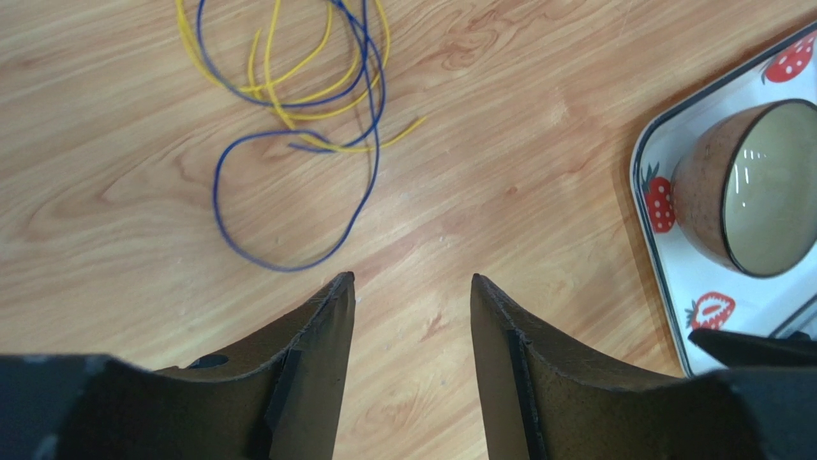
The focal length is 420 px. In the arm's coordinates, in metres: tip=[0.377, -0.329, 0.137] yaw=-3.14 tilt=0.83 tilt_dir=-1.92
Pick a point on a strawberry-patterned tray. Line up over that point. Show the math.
Strawberry-patterned tray: pixel (716, 299)
Where the gripper would land: (347, 243)
Offset right in the picture ≈ 0.354 m
Offset up in the picture ≈ -0.067 m
Picture right, in the arm's axes = (cos(yaw), sin(yaw)) = (cos(-3.14), sin(-3.14)) = (-1.000, -0.002)
Picture up, in the arm's axes = (-sin(yaw), cos(yaw)) = (0.002, -1.000)
Move = offset right × picture right + offset up × picture up = 0.354 × (-1.000, -0.002) + (-0.067) × (0.002, -1.000) = (-0.354, 0.066) m
Goal = tip + move = (0.377, -0.329) + (-0.354, 0.066) = (0.023, -0.263) m
Distance to move = √((-0.354)² + 0.066²) = 0.360 m
Lined up before moving (within 0.02 m)? 0.360 ≥ 0.02, so no
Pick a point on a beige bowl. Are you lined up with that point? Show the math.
Beige bowl: pixel (744, 179)
Where the gripper would land: (347, 243)
Offset right in the picture ≈ 0.327 m
Offset up in the picture ≈ 0.045 m
Picture right, in the arm's axes = (cos(yaw), sin(yaw)) = (cos(-3.14), sin(-3.14)) = (-1.000, -0.002)
Picture up, in the arm's axes = (-sin(yaw), cos(yaw)) = (0.002, -1.000)
Move = offset right × picture right + offset up × picture up = 0.327 × (-1.000, -0.002) + 0.045 × (0.002, -1.000) = (-0.327, -0.046) m
Goal = tip + move = (0.377, -0.329) + (-0.327, -0.046) = (0.050, -0.375) m
Distance to move = √((-0.327)² + (-0.046)²) = 0.330 m
Lined up (within 0.02 m)? 0.330 ≥ 0.02, so no
